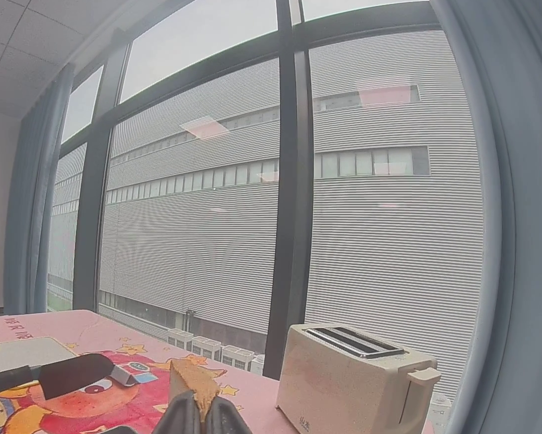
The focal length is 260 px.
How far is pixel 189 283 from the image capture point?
1136 millimetres

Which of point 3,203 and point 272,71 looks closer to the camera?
point 272,71

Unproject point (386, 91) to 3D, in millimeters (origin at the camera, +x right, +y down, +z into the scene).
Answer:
(430, -455, 911)

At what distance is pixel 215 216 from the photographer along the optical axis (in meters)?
1.14

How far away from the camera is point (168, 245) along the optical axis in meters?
1.24

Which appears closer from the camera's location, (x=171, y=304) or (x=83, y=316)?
(x=83, y=316)

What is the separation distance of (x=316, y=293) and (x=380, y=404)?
2.112ft

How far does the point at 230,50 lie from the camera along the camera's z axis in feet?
3.88

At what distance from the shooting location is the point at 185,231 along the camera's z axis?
1.20 meters

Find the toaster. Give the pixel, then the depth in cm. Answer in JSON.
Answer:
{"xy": [356, 399], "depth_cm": 26.1}

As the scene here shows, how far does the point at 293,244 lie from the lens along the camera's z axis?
33.19 inches

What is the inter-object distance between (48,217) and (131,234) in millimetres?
1123

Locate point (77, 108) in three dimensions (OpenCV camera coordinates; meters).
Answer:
(-1.790, -1.162, 2.015)

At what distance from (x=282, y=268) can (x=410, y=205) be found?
1.496ft

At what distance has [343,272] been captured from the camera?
0.86 m

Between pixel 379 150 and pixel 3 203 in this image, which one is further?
pixel 3 203

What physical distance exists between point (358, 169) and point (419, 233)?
0.29 metres

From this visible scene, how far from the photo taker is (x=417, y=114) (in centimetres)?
85.5
